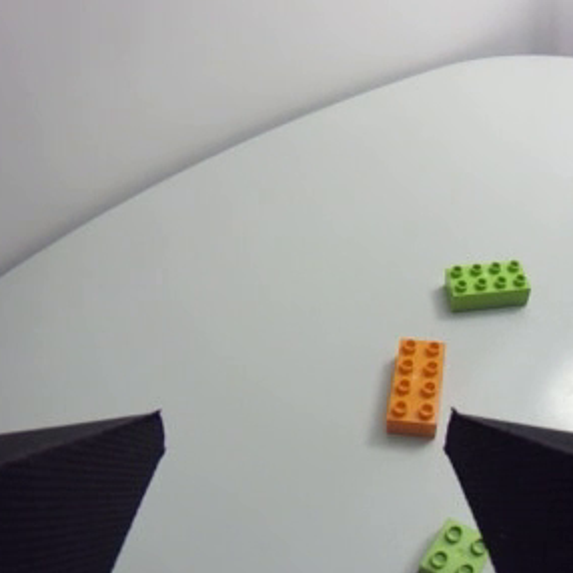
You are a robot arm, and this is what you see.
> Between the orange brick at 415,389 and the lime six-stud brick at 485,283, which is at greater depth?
the lime six-stud brick
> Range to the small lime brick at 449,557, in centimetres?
~20 centimetres
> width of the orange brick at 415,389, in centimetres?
~3 centimetres
